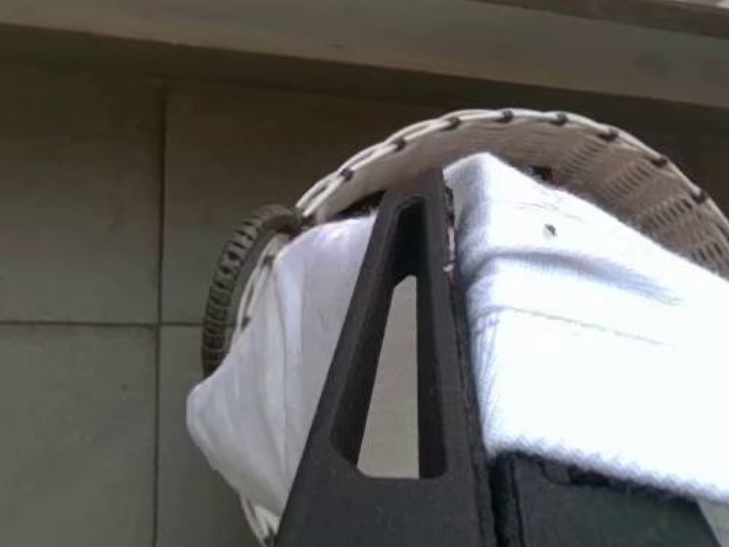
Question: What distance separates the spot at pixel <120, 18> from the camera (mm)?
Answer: Its depth is about 825 millimetres.

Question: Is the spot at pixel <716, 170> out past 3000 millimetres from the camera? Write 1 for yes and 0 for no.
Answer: 0

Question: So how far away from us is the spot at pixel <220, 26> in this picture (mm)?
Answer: Looks like 845 millimetres.

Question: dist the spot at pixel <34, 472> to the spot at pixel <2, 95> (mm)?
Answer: It's about 353 millimetres.

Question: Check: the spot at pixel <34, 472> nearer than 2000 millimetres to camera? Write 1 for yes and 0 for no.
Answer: 1

